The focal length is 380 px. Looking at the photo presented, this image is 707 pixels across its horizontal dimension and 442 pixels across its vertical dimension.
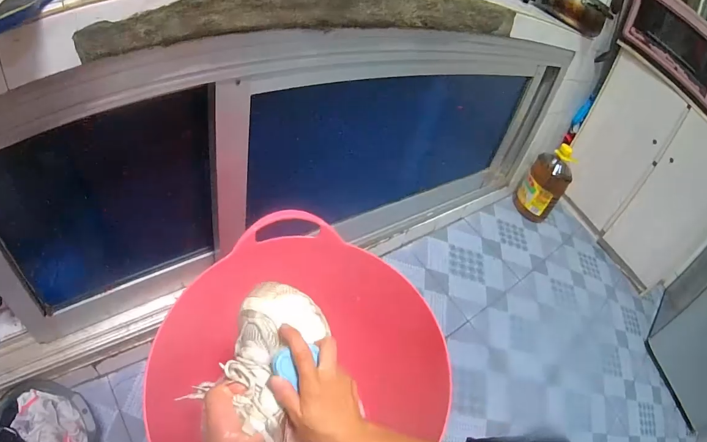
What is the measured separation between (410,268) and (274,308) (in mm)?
737

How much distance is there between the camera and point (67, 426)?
488 mm

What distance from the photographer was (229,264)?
52.8cm

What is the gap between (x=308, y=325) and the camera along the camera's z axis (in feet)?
1.399

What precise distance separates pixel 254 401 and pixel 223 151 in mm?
357

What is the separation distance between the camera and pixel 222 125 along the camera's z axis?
19.68 inches

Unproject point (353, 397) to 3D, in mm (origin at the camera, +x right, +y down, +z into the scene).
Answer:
(5, 194, 386)

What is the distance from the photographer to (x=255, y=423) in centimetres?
35.0

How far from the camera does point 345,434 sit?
34.2 cm

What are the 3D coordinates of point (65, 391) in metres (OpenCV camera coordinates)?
(-0.582, 0.344, 0.545)

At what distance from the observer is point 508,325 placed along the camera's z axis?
105.9 cm

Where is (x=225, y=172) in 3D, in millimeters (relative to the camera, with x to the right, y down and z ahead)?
(-195, -78, 556)

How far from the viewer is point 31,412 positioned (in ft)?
1.546

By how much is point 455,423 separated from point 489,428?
0.110 m

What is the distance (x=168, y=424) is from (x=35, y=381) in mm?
469

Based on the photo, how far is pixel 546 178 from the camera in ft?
4.449
